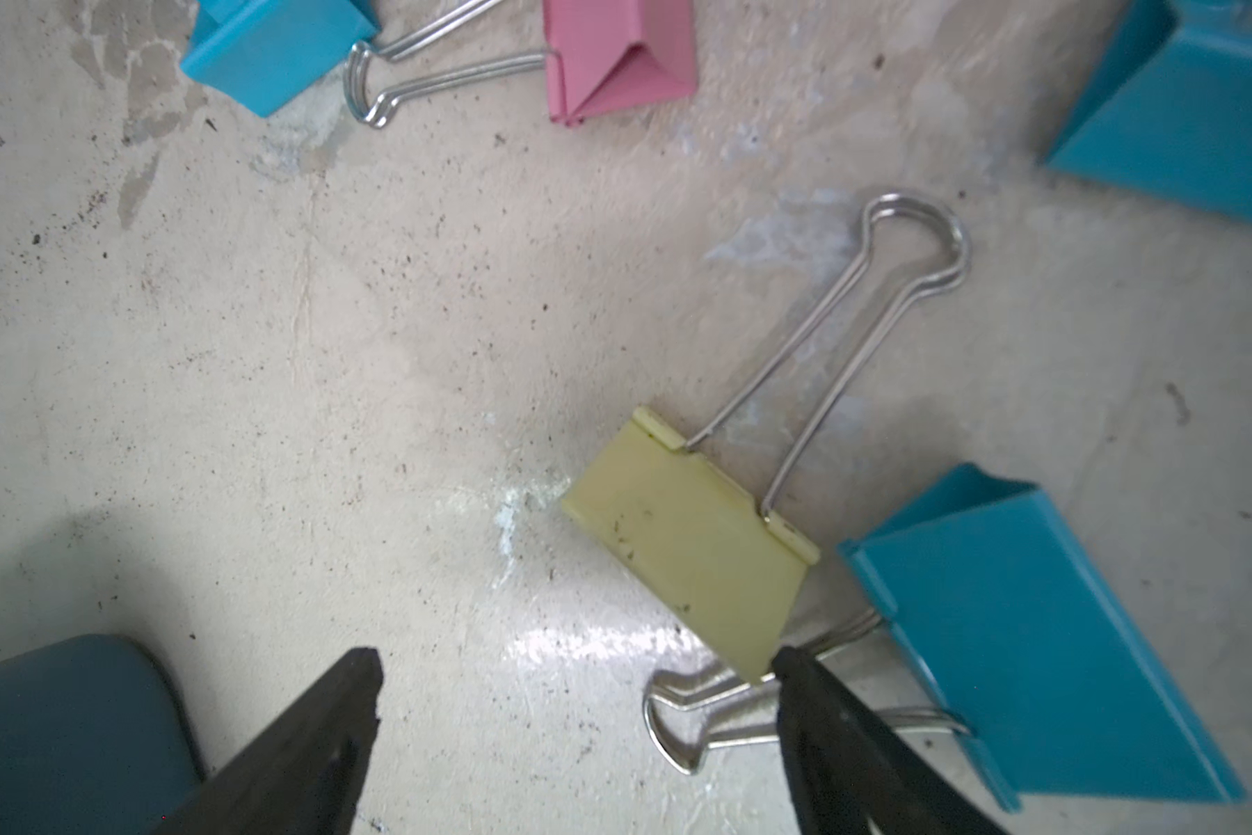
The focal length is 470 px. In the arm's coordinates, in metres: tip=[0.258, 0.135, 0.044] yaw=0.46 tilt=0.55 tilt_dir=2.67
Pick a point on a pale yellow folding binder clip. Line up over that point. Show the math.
Pale yellow folding binder clip: pixel (707, 546)
Going straight down, the gripper lands at: (621, 612)
Error right in the image ≈ 0.023 m
Error up in the image ≈ 0.024 m
Image right, in the arm's axes = (cos(yaw), sin(yaw)) = (cos(0.46), sin(0.46)) = (0.896, 0.444)
Image up, in the arm's axes = (-sin(yaw), cos(yaw)) = (-0.444, 0.896)
Move = error right · image right + error up · image up = 0.023 · (0.896, 0.444) + 0.024 · (-0.444, 0.896) = (0.010, 0.032) m
Goal = tip + move = (0.258, 0.135) + (0.010, 0.032) = (0.268, 0.167) m
Distance to move = √(0.010² + 0.032²) = 0.034 m
Already lined up (within 0.02 m)? 0.034 ≥ 0.02, so no
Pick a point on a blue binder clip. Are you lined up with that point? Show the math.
Blue binder clip: pixel (261, 44)
Going straight down, the gripper lands at: (621, 612)
Error right in the image ≈ -0.098 m
Error up in the image ≈ 0.145 m
Image right, in the arm's axes = (cos(yaw), sin(yaw)) = (cos(0.46), sin(0.46)) = (0.896, 0.444)
Image up, in the arm's axes = (-sin(yaw), cos(yaw)) = (-0.444, 0.896)
Move = error right · image right + error up · image up = -0.098 · (0.896, 0.444) + 0.145 · (-0.444, 0.896) = (-0.152, 0.086) m
Goal = tip + move = (0.258, 0.135) + (-0.152, 0.086) = (0.106, 0.221) m
Distance to move = √((-0.152)² + 0.086²) = 0.175 m
Lined up (within 0.02 m)? 0.175 ≥ 0.02, so no
